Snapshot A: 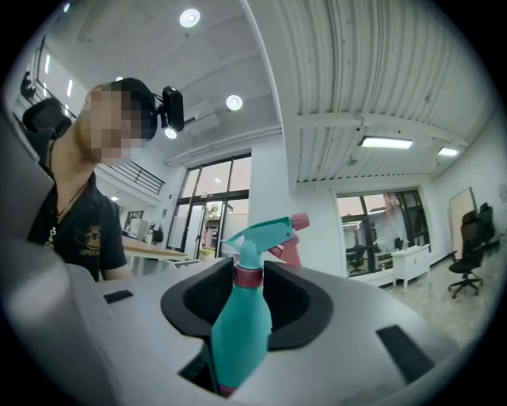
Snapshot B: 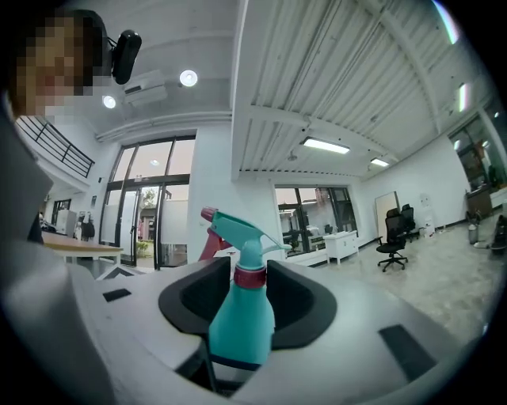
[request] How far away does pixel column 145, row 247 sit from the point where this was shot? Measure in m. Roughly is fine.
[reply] 2.6m.
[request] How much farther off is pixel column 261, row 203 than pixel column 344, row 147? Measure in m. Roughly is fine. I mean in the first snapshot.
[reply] 1.4m.
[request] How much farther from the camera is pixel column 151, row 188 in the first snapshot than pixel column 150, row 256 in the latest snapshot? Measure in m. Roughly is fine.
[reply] 2.0m.
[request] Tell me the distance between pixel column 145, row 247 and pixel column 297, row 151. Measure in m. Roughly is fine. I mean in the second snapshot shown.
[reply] 4.7m.
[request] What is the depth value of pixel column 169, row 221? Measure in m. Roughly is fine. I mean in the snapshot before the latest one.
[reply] 4.2m.
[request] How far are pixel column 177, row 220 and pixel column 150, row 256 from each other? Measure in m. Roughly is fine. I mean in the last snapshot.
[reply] 1.4m.
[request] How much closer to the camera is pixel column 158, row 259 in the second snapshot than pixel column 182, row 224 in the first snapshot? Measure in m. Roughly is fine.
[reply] 1.6m.
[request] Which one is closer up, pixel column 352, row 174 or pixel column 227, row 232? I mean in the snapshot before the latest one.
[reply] Pixel column 352, row 174.
